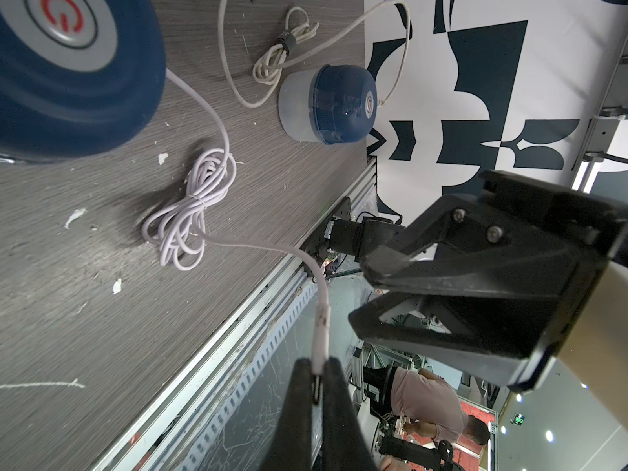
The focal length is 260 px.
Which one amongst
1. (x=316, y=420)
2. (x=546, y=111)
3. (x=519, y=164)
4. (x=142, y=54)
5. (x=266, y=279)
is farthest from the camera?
(x=316, y=420)

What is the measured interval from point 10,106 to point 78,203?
0.430 feet

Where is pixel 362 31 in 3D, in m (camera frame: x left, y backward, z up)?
(-0.100, -0.533, 0.395)

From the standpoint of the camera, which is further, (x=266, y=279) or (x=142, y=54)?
(x=266, y=279)

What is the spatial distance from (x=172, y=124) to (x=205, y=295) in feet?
0.55

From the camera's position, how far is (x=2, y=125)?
0.08 m

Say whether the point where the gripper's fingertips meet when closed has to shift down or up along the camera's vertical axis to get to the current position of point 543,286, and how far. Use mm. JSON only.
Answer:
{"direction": "up", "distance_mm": 28}

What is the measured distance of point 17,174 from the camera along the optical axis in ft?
0.50

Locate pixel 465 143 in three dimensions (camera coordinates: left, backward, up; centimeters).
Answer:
(-36.2, -62.8, 20.6)

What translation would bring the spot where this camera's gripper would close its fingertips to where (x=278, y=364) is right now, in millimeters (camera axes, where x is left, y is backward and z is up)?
(61, -366, -162)

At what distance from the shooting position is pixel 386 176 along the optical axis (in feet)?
2.51

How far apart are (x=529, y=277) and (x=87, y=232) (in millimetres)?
263

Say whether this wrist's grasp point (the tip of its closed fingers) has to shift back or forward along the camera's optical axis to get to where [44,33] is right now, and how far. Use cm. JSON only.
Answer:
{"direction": "back", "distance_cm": 2.3}

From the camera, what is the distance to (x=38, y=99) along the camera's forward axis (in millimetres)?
77

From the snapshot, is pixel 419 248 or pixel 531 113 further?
pixel 531 113

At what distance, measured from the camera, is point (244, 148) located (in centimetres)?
30.8

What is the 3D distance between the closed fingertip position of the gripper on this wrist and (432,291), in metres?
0.05

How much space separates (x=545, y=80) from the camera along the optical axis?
1.666ft

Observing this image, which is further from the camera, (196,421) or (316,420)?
(316,420)

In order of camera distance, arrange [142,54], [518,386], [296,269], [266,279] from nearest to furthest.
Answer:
[142,54], [518,386], [266,279], [296,269]

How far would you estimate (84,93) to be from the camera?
0.09 meters

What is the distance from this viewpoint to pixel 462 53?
0.55 metres

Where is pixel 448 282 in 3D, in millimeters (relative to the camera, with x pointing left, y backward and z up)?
(-52, -102, -17)

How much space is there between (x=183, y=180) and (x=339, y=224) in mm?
312

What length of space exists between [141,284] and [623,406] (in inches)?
11.77

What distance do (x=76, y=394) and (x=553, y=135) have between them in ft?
2.68

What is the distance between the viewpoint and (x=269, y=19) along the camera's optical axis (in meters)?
0.31
